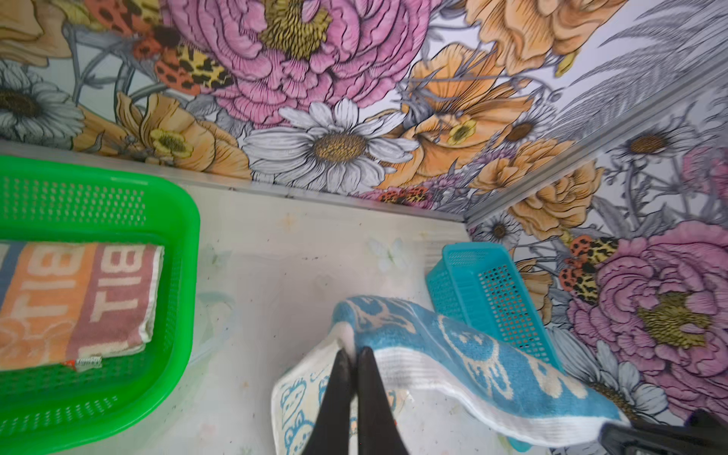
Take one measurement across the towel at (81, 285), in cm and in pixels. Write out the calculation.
Actual size ≈ 12.7 cm
Edges: (81, 243), (81, 358)
Size in the image = 358 - 243 = 115 px
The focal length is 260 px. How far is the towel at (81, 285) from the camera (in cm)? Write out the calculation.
Distance from the camera = focal length · actual size / size in the image = 260 · 12.7 / 115 = 28.7 cm
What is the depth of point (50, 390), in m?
0.282
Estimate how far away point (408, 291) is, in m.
0.592
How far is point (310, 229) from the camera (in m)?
0.540
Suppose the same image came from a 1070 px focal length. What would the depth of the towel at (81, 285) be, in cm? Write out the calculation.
Distance from the camera = focal length · actual size / size in the image = 1070 · 12.7 / 115 = 118.2 cm
